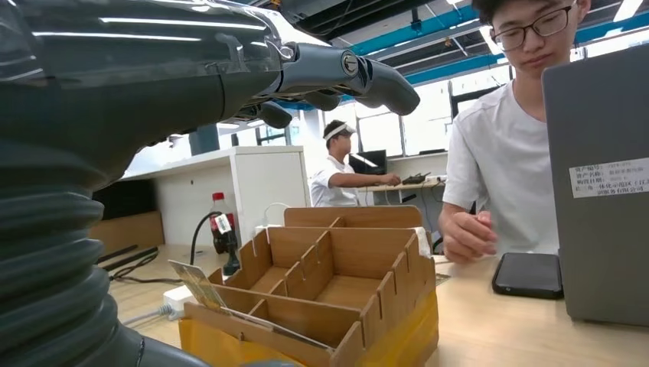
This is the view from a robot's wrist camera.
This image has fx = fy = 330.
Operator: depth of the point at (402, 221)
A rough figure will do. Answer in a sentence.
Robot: The camera is 36 centimetres from the point at (402, 221).
